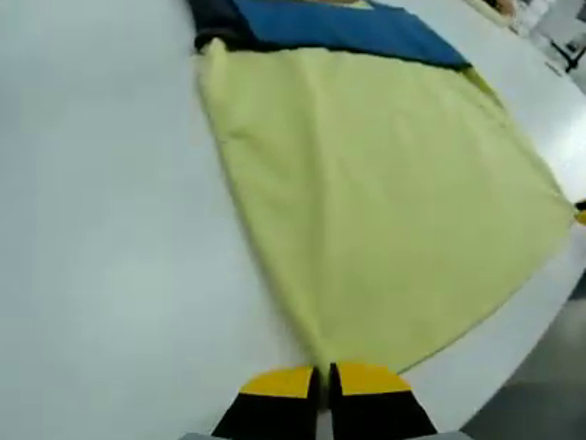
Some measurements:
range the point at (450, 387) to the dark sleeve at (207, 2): 34.0 cm
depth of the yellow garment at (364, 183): 17.7 cm
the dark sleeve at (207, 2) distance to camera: 21.7 cm
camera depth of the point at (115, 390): 9.7 cm
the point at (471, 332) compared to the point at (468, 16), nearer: the point at (471, 332)
